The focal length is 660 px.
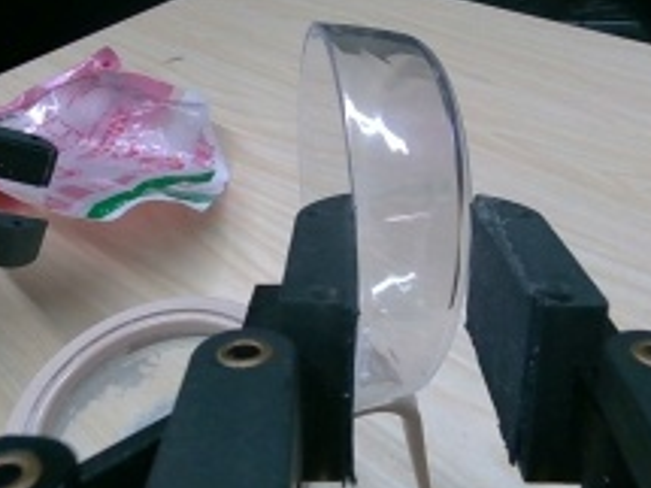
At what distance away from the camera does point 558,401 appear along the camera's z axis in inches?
3.06

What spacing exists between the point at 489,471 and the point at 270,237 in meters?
0.168

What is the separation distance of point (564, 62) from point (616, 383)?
0.452 m

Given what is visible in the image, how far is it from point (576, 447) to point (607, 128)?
0.365 m

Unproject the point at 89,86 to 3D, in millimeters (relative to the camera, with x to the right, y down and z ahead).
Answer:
(-151, -101, 423)

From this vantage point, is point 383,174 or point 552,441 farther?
point 383,174

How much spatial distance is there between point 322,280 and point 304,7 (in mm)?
556

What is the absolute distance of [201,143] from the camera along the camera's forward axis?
1.225 feet

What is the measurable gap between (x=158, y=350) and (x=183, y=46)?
0.409m

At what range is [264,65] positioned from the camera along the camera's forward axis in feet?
1.679

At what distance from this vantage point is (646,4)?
5.109 feet

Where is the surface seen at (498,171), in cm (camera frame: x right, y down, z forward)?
(10.1, -4.3, 38.1)

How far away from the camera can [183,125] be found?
0.376m

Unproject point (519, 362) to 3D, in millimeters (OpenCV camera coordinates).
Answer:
(23, 14, 79)

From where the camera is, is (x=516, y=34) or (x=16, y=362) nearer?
(x=16, y=362)

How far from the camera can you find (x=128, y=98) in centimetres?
40.3

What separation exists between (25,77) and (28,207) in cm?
19.3

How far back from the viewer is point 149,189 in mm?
324

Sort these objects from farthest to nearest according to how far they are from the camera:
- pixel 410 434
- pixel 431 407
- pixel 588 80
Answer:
pixel 588 80, pixel 431 407, pixel 410 434

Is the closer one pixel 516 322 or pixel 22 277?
pixel 516 322

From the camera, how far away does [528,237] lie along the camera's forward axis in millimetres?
90

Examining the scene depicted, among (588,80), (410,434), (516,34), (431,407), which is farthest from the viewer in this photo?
(516,34)

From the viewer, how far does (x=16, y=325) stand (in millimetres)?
331
